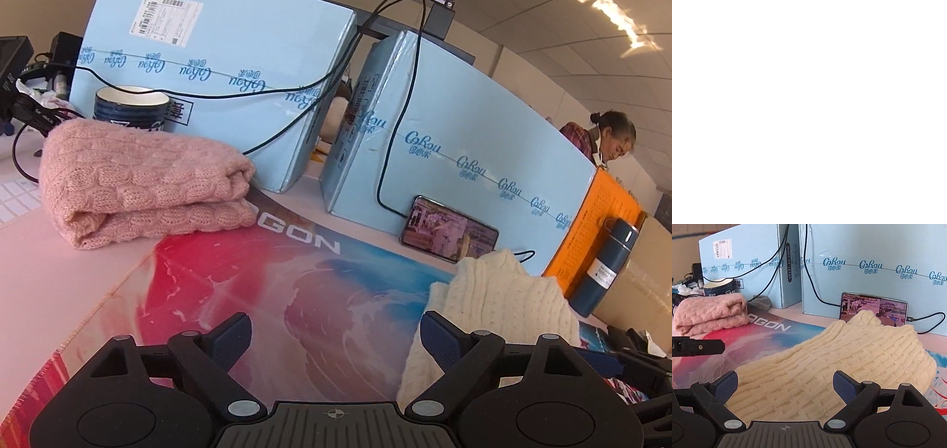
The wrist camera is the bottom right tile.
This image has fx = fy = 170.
- depth to point x=729, y=268: 57.2 centimetres
- depth to the cream sweater at x=837, y=360: 20.3 centimetres
- depth to the phone at x=872, y=306: 39.2 centimetres
- depth to the blue boxes at x=884, y=252: 34.3 centimetres
- depth to the pink sweater at x=710, y=313: 35.9 centimetres
- depth to point x=911, y=278: 34.5 centimetres
